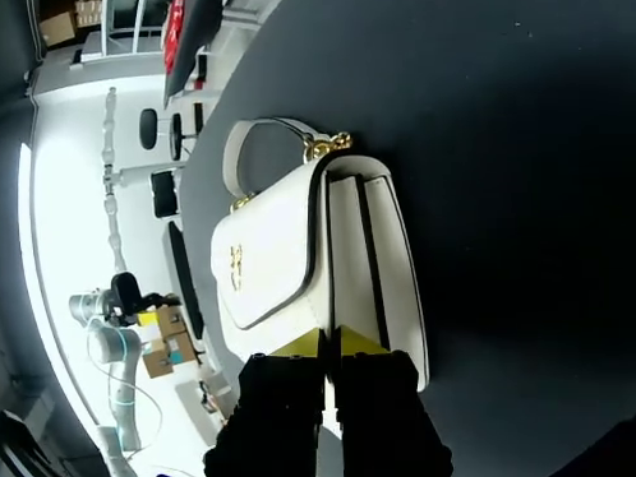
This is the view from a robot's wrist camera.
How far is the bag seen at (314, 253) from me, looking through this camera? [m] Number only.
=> 0.12
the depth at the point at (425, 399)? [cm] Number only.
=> 14
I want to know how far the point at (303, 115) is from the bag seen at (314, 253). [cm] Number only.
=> 12
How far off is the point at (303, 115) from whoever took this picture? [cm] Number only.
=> 19
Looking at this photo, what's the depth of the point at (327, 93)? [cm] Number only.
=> 16
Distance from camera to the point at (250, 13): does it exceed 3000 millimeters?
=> no
